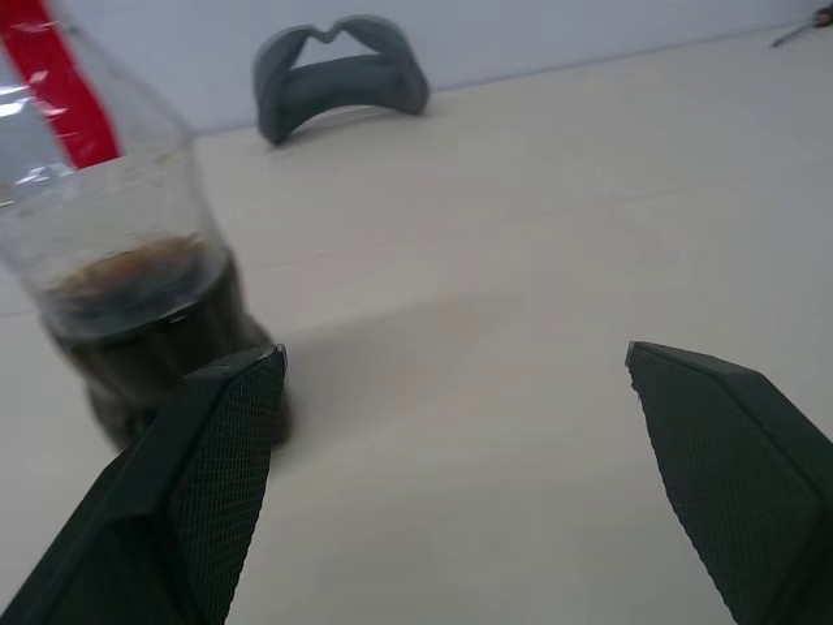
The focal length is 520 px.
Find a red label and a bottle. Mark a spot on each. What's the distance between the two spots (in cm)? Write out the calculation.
Red label: at (70, 107), depth ≈ 11.1 cm
Bottle: at (94, 124), depth ≈ 11.5 cm
Offset across the image ≈ 0.4 cm
Depth offset = 11.5 - 11.1 = 0.4 cm
Straight-line distance = √(offset across the image² + depth offset²) = √(0.4² + 0.4²) = 0.6 cm
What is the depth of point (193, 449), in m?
0.062
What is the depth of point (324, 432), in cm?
17.7
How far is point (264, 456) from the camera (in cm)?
8.7
